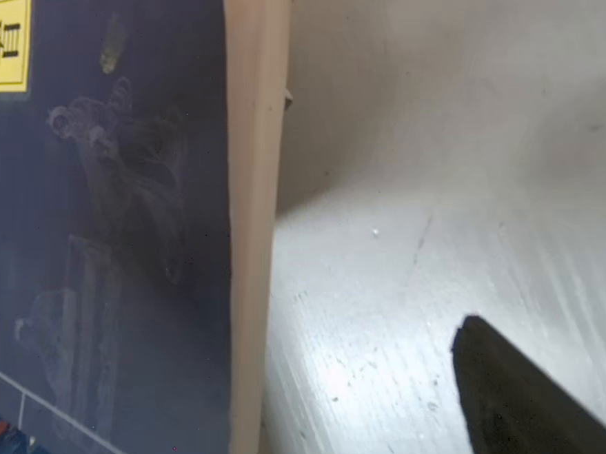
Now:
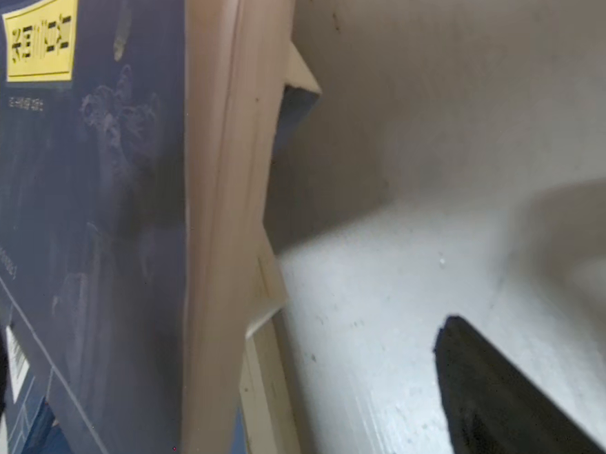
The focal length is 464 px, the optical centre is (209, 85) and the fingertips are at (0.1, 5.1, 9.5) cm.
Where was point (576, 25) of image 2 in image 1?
[474, 45]
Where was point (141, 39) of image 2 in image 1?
[146, 54]
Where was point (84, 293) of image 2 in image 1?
[70, 309]
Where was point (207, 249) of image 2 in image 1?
[242, 239]
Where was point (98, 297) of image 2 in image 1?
[94, 309]
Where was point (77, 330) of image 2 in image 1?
[62, 347]
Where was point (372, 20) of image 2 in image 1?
[313, 34]
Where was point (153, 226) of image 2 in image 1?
[176, 229]
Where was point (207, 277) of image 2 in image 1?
[243, 264]
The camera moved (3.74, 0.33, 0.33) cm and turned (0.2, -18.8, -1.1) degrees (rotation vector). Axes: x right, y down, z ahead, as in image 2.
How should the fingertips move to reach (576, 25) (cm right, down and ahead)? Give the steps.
In image 1: (474, 45)
Lens distortion: small
With the camera's turn undone = (474, 45) rotated by (-0.2, 18.8, 1.1) degrees = (735, 43)
Shift in x = 735 - 576 = 159 px
Pixels from centre = 735 - 209 = 526 px
Depth = (focal length * move right - pixels from centre * move ahead) / shift = (464 * 3.74 - 526 * 0.33) / 159 = (1735.36 - 173.58) / 159 = 1561.78 / 159 = 9.8 cm
Right of the camera = (x - centre x) * depth / focal length = (576 - 209) * 9.8 / 464 = 7.8 cm
Down from the camera = (y - centre y) * depth / focal length = (25 - 85) * 9.8 / 464 = -1.3 cm
From the fingertips = (right, down, depth) - fingertips = (7.8, -1.3, 9.8) - (0.1, 5.1, 9.5) = (7.7, -6.4, 0.3) cm
Between the fingers? no
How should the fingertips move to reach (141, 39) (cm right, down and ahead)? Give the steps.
In image 1: (146, 54)
Lens distortion: small
With the camera's turn undone = (146, 54) rotated by (-0.2, 18.8, 1.1) degrees = (300, 56)
Shift in x = 300 - 141 = 159 px
Pixels from centre = 300 - 209 = 91 px
Depth = (focal length * move right - pixels from centre * move ahead) / shift = (464 * 3.74 - 91 * 0.33) / 159 = (1735.36 - 30.03) / 159 = 1705.33 / 159 = 10.7 cm
Right of the camera = (x - centre x) * depth / focal length = (141 - 209) * 10.7 / 464 = -1.6 cm
Down from the camera = (y - centre y) * depth / focal length = (39 - 85) * 10.7 / 464 = -1.1 cm
From the fingertips = (right, down, depth) - fingertips = (-1.6, -1.1, 10.7) - (0.1, 5.1, 9.5) = (-1.7, -6.2, 1.2) cm
Between the fingers? no
